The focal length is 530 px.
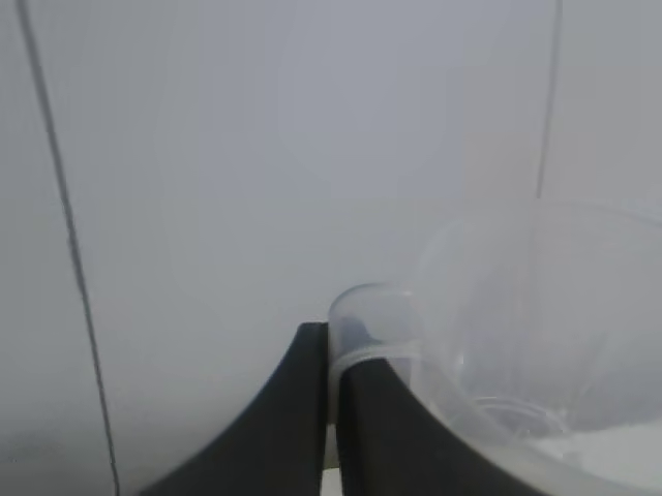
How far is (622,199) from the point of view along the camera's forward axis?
1.729ft

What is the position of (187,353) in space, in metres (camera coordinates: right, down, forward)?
(-0.132, 0.105, 0.471)

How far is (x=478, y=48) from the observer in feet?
1.467

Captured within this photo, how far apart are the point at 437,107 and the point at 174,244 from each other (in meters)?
0.247

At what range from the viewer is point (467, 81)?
45.3 centimetres

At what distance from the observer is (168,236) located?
434 millimetres

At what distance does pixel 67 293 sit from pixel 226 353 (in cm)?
13.9

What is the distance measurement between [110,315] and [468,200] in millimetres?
326

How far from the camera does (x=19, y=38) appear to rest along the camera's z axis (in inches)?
14.39

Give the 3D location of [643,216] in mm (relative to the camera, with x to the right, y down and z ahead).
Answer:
(306, -18, 538)

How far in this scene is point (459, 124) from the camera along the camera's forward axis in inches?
18.23

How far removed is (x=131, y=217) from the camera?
0.424 meters

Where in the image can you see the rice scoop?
[518,352]

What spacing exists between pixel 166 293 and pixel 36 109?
170 millimetres

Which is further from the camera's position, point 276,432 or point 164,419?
point 164,419

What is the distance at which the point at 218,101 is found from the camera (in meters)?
0.410

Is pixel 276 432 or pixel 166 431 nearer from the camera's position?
pixel 276 432
